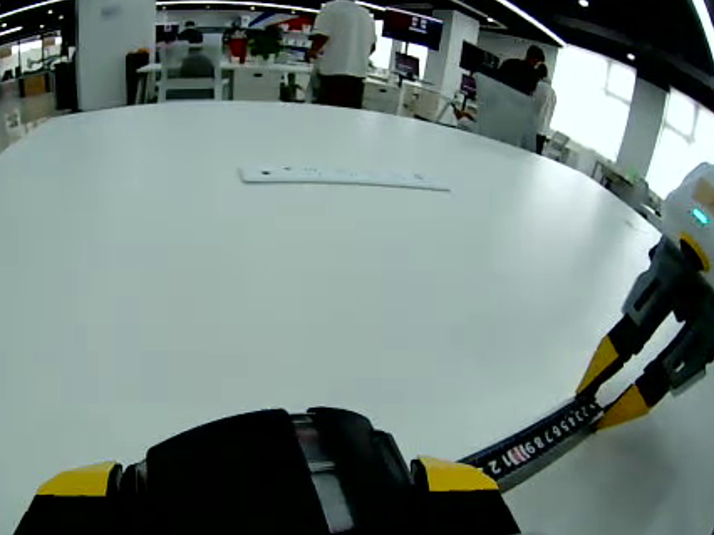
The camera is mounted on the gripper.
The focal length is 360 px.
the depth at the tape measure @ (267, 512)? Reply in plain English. Roughly 2.4 inches.
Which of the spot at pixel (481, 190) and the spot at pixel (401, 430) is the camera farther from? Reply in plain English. Looks like the spot at pixel (481, 190).
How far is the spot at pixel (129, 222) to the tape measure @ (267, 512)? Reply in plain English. Roughly 11.3 inches in a straight line.
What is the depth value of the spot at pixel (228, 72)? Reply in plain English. 109.8 inches from the camera.
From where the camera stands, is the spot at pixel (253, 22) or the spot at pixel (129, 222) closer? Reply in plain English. The spot at pixel (129, 222), it seems.
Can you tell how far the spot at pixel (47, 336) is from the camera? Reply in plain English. 5.9 inches.
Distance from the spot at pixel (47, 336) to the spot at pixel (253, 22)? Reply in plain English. ~269.5 inches
